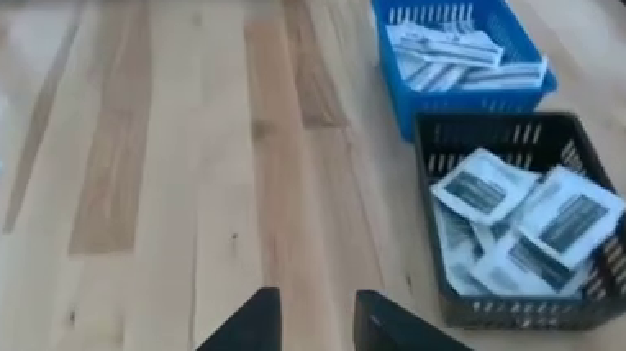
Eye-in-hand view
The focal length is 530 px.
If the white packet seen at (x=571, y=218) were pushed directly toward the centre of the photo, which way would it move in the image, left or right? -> left
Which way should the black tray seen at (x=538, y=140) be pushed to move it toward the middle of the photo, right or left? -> left
